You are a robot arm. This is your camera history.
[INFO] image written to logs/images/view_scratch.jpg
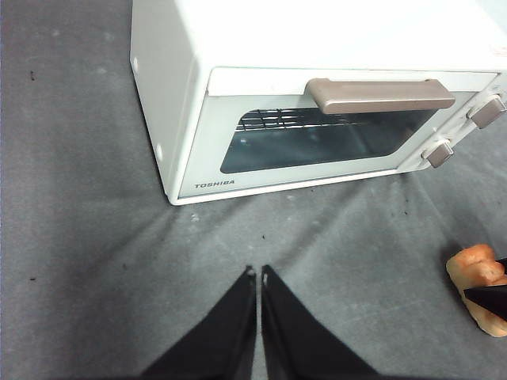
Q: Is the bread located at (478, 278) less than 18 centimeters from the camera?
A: no
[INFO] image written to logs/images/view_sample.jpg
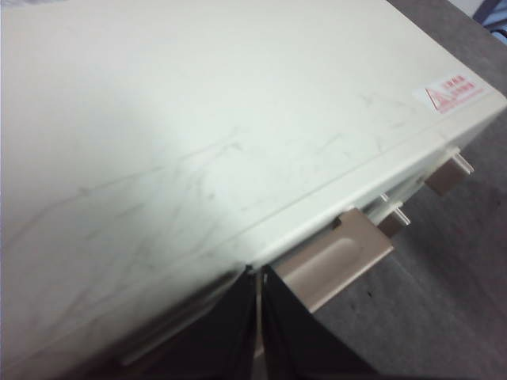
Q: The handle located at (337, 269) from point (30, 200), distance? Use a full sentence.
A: Taking depth into account, the handle located at (337, 269) and point (30, 200) are 11.9 centimeters apart.
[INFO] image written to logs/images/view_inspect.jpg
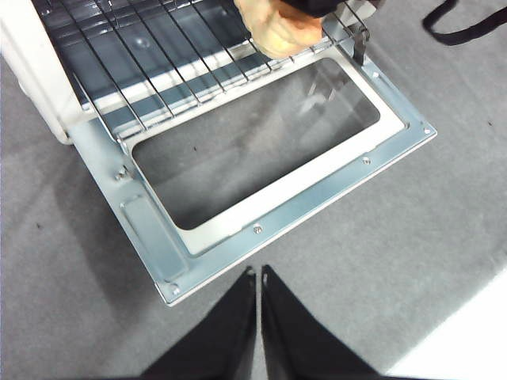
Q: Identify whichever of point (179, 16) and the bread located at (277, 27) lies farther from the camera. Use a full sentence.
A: Between the bread located at (277, 27) and point (179, 16), the one that lies farther from the camera is point (179, 16).
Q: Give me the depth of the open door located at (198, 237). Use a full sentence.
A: The estimated depth of the open door located at (198, 237) from the camera is 27.6 centimeters.
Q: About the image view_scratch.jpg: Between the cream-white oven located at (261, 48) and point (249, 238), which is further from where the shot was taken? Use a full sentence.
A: Of point (249, 238) and the cream-white oven located at (261, 48), the more remote from the camera is point (249, 238).
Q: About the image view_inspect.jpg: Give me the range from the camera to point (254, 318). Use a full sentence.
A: Point (254, 318) is at a depth of 9.7 centimeters.
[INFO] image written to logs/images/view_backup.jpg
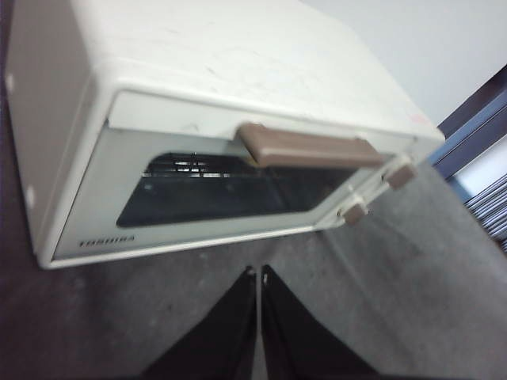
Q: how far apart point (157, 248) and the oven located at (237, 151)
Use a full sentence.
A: The 3D distance between point (157, 248) and the oven located at (237, 151) comes to 13.5 centimeters.
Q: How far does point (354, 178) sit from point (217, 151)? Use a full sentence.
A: A string stretched from point (217, 151) to point (354, 178) would measure 19.6 centimeters.
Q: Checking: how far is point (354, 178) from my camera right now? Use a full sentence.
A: The distance between the lens and point (354, 178) is 37.6 centimeters.
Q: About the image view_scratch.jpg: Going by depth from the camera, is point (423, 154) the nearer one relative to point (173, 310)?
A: no
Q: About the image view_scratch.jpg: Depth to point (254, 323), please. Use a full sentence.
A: As far as I can tell, point (254, 323) is 10.1 centimeters from the camera.
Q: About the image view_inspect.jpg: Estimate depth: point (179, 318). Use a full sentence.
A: Seen from the camera, point (179, 318) lies at a depth of 28.8 centimeters.
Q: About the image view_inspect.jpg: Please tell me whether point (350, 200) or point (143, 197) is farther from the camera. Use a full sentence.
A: Comparing point (350, 200) with point (143, 197), the object at greater depth is point (350, 200).
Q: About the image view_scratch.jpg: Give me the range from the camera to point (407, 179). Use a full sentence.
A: As far as I can tell, point (407, 179) is 53.2 centimeters from the camera.
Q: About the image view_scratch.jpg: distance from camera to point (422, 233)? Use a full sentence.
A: Point (422, 233) sits 48.2 centimeters from the camera.
